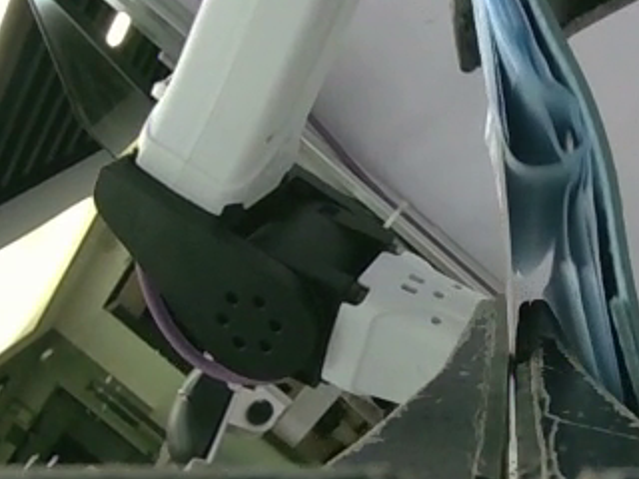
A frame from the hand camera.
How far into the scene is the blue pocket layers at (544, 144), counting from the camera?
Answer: 4.7 in.
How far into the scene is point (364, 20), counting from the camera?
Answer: 28.4 in.
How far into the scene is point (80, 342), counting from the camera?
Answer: 198.6 in.
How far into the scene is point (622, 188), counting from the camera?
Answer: 26.7 in.
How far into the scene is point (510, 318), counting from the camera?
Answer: 5.0 in.
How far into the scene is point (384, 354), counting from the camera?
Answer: 16.1 in.
